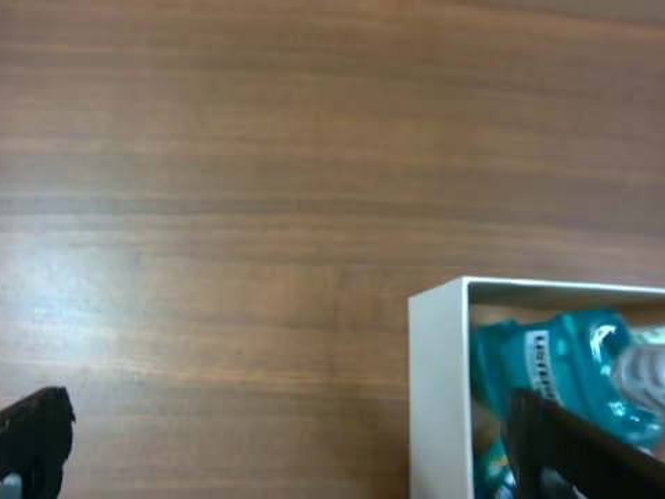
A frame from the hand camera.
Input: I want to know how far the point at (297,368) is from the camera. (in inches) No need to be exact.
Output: I'd say 14in.
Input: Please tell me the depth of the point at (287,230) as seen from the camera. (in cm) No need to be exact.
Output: It's about 38cm away.
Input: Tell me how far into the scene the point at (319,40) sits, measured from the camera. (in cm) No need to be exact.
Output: The depth is 44cm.
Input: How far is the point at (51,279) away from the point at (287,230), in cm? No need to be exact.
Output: Around 20cm.
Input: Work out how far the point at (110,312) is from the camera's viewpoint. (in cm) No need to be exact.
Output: It's roughly 34cm from the lens.
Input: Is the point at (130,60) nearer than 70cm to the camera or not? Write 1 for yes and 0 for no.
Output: 1
